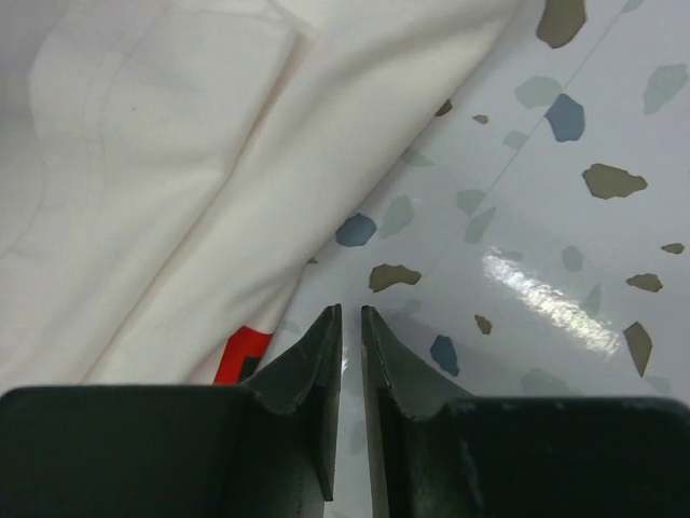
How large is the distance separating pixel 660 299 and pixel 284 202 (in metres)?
0.134

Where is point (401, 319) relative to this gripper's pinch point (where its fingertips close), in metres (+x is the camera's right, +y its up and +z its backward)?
(0.019, -0.002, -0.009)

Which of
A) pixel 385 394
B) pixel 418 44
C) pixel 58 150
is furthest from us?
pixel 58 150

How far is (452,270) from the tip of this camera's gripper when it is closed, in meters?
0.040

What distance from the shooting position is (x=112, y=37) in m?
0.169

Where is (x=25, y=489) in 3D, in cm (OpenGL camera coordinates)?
(-2.3, -1.6, -3.0)

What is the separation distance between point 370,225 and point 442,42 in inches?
2.54

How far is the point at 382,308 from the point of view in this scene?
15.9cm

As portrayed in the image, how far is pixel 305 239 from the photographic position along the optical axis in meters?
0.153

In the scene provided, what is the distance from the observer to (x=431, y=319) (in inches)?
6.15

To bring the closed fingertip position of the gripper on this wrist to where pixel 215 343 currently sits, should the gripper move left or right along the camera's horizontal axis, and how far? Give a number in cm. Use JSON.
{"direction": "left", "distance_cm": 5.1}

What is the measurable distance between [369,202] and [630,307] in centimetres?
9.7

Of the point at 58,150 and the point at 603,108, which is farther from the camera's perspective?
the point at 58,150

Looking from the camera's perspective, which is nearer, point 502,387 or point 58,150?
point 502,387

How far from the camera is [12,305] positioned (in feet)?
0.635

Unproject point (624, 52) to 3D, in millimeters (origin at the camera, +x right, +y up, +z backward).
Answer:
(87, 69, -135)

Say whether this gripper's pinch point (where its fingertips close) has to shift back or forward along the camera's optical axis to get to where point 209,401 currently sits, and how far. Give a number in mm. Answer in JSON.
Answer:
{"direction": "back", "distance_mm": 116}

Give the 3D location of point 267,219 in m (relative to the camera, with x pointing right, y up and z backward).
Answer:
(-0.032, 0.017, -0.158)

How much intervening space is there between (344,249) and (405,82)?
0.202 ft

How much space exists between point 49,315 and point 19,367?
2.5 centimetres

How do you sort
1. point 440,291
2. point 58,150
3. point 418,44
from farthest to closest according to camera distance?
point 58,150 → point 440,291 → point 418,44

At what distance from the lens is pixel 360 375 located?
0.537 ft

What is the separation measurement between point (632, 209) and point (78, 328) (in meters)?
0.221

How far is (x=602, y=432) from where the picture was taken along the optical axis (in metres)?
0.032

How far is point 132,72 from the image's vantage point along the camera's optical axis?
0.166 metres

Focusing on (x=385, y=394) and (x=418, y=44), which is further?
(x=418, y=44)

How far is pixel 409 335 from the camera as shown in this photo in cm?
15.8
